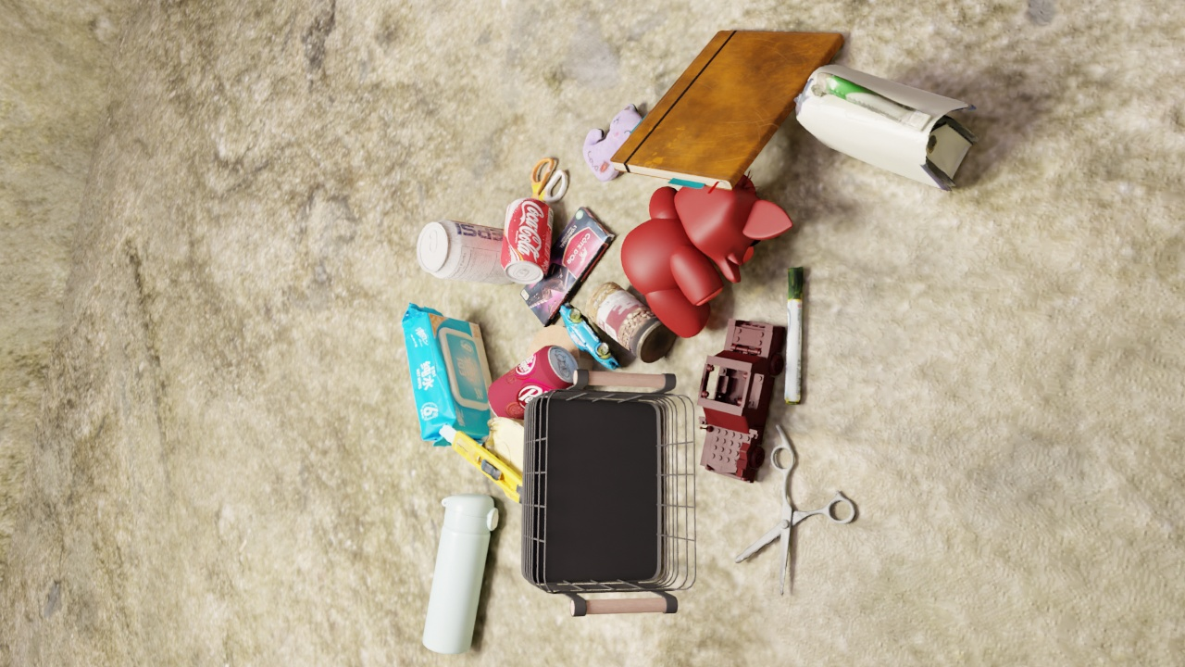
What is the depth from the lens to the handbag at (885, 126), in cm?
78.8
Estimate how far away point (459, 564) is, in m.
1.105
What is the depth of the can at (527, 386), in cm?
105.9
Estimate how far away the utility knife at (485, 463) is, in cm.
100.9
